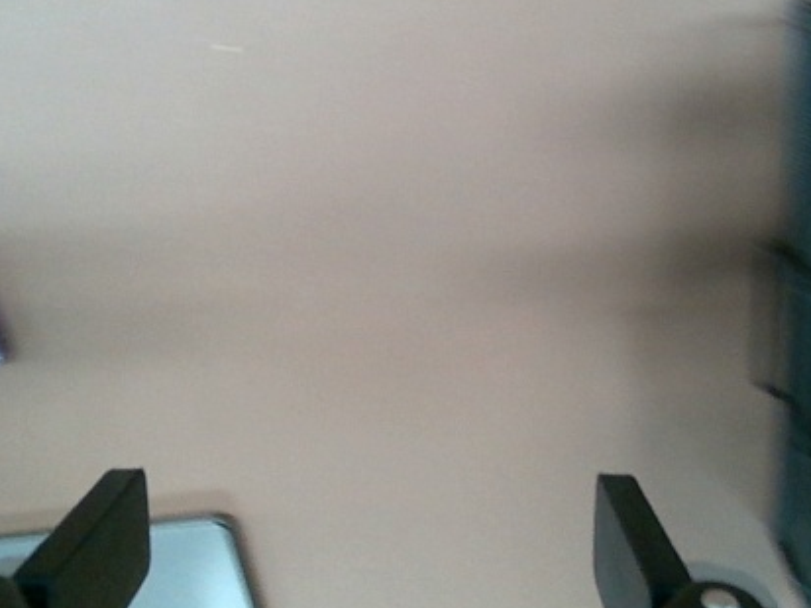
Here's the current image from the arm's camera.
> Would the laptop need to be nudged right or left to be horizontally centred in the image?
right
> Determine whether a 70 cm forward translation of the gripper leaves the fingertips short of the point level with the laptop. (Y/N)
N
